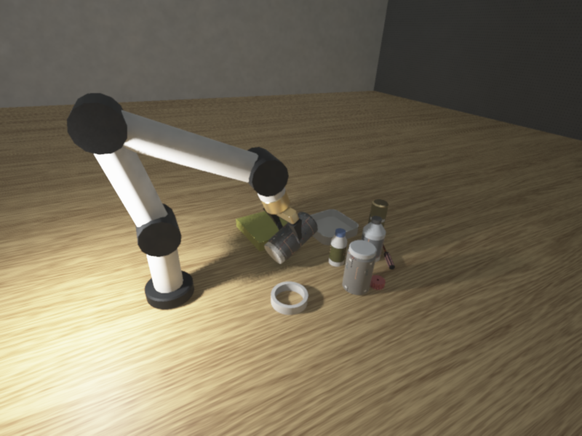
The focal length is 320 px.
Operator: Does the tray at pixel [332, 223] fall at a range of less than 30 in from the camera? True or false?
Robot: false
Operator: Tell me the distance from the viewpoint to the spot at pixel [37, 150].
Robot: roughly 66.4 in
Operator: Which has more distance from the camera: the spot at pixel [162, 169] or the gear at pixel [377, 282]?
Robot: the spot at pixel [162, 169]
Operator: Would the spot at pixel [151, 269] be farther from the viewpoint than the spot at pixel [137, 136]? True or false?
Robot: true
Operator: 20 in: is the jar at pixel [359, 267] farther than that from the camera? True or false?
Robot: true
Operator: Need depth of the spot at pixel [350, 275] from the camera.
Robot: roughly 32.2 in
Operator: Identify the one closer to the camera: the spot at pixel [292, 249] or the spot at pixel [531, 256].
Robot: the spot at pixel [292, 249]
